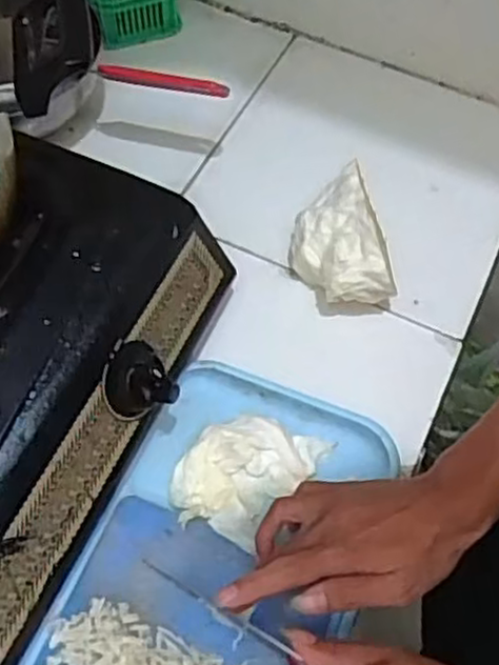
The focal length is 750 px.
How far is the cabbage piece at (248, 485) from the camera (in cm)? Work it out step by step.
Edge pixels: (265, 417), (182, 523)
Physical size ~ 10.3 cm
Size in pixels = sqrt((265 - 182)**2 + (523 - 417)**2) = 135 px
Depth = focal length * physical size / size in pixels = 750 * 10.3 / 135 = 57.2 cm
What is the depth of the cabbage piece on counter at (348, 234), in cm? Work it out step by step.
Edge pixels: (350, 161), (350, 305)
Physical size ~ 12.9 cm
Size in pixels = 305 - 161 = 144 px
Depth = focal length * physical size / size in pixels = 750 * 12.9 / 144 = 67.2 cm
